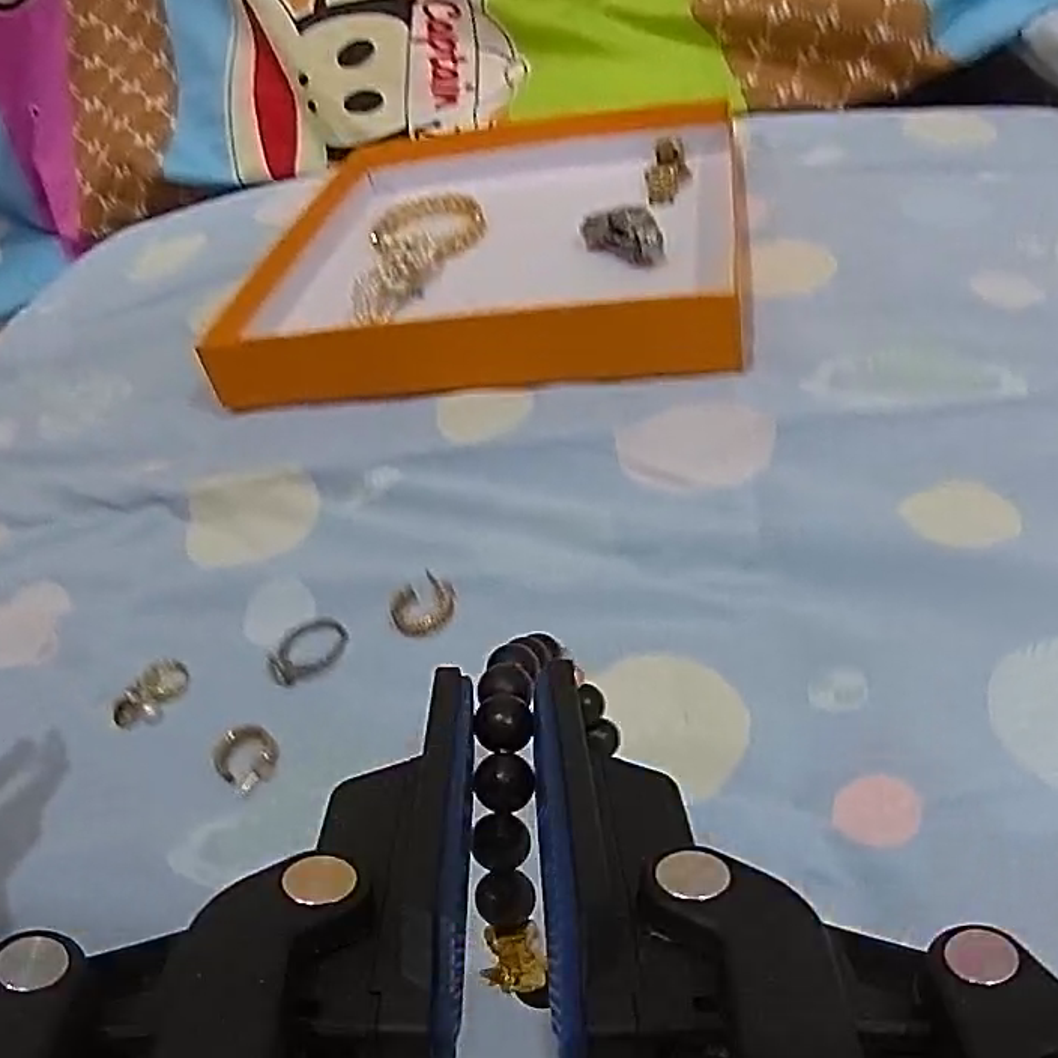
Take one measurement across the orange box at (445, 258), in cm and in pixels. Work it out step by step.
True size ~ 22.2 cm
Opposite edges: (251, 273), (747, 235)
Apparent size = sqrt((747 - 251)**2 + (273 - 235)**2) = 497 px
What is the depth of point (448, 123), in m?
0.605
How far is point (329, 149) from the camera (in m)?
0.623
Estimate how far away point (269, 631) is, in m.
0.273
